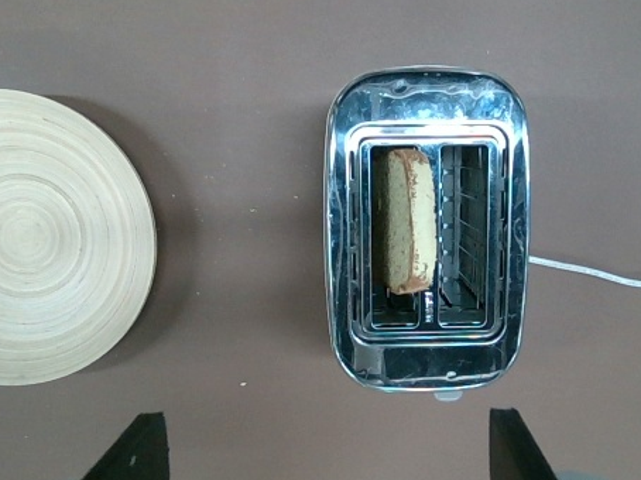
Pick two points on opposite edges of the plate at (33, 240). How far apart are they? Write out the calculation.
Real size ≈ 29.7 cm
Edge pixels: (33, 95), (33, 383)
Size in the image = 383 - 95 = 288 px
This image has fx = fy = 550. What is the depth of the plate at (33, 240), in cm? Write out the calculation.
Distance = focal length * real size / size in the image = 550 * 29.7 / 288 = 56.7 cm
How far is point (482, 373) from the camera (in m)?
0.423
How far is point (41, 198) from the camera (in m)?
0.565
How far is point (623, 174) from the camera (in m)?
0.589
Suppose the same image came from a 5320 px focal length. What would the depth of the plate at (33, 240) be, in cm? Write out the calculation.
Distance = focal length * real size / size in the image = 5320 * 29.7 / 288 = 548.6 cm
